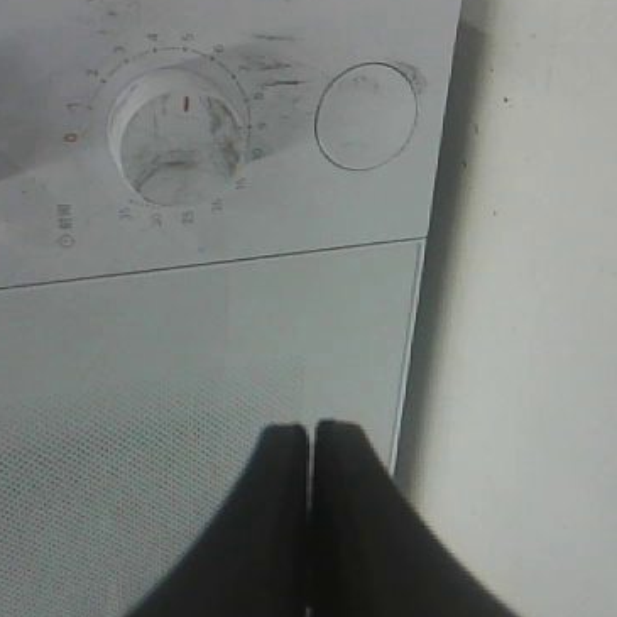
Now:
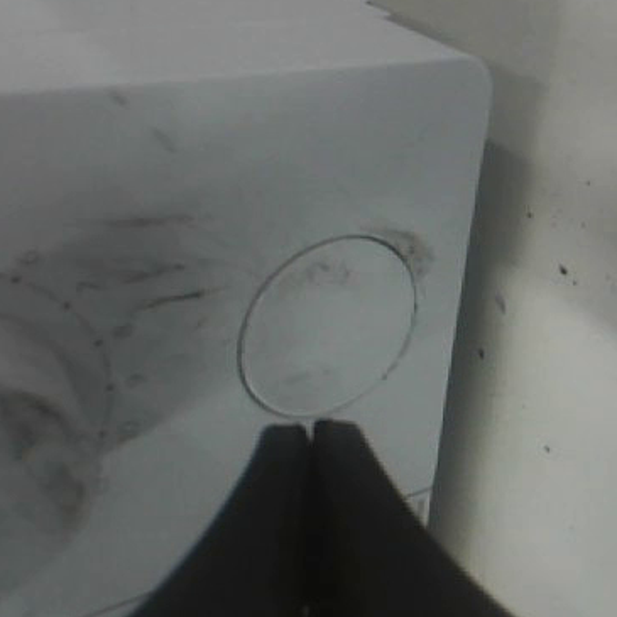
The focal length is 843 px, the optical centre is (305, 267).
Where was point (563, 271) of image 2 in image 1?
[505, 100]
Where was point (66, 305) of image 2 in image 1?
[234, 76]
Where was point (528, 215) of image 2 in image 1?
[490, 70]
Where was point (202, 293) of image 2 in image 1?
[298, 82]
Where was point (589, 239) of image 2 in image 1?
[517, 78]
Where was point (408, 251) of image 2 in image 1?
[412, 77]
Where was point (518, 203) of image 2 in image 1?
[486, 64]
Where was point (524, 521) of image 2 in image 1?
[482, 264]
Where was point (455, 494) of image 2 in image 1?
[447, 262]
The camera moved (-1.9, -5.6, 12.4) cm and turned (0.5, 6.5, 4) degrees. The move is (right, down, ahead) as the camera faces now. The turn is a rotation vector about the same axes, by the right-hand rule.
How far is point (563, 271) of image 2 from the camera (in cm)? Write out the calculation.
In image 1: (505, 100)
Lens distortion: small
Without the rotation = (505, 100) rotated by (-0.5, -6.5, -4) degrees = (395, 101)
Disparity in y = 101 - 271 = -170 px
Pixels from centre = 101 - 267 = -166 px
Depth = (focal length · move down - pixels from centre · move ahead) / disparity = (843 · (-5.6) - (-166) · 12.4) / (-170) = (-4720.8 - (-2058.4)) / (-170) = -2662.4 / (-170) = 15.7 cm
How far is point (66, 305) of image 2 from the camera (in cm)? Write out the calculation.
In image 1: (234, 76)
Lens distortion: small
Without the rotation = (234, 76) rotated by (-0.5, -6.5, -4) degrees = (123, 89)
Disparity in y = 89 - 305 = -216 px
Pixels from centre = 89 - 267 = -178 px
Depth = (focal length · move down - pixels from centre · move ahead) / disparity = (843 · (-5.6) - (-178) · 12.4) / (-216) = (-4720.8 - (-2207.2)) / (-216) = -2513.6 / (-216) = 11.6 cm
